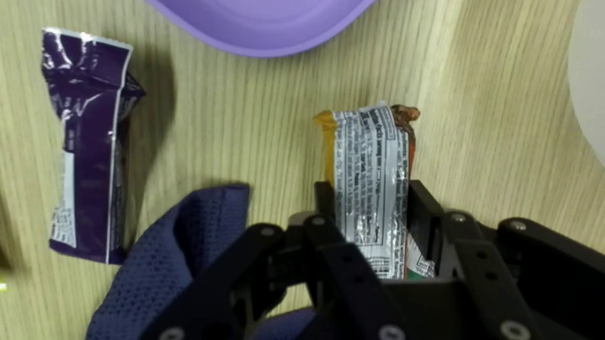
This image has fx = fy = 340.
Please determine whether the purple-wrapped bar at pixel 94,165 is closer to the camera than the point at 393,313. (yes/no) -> No.
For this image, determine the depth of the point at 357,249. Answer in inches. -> I'd estimate 3.9 in.
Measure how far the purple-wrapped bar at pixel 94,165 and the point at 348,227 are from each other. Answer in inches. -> About 5.3 in.
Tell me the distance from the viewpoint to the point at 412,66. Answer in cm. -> Approximately 19.7 cm.
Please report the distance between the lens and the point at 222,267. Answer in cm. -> Roughly 10.0 cm from the viewpoint.
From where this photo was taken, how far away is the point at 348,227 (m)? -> About 0.161 m from the camera.
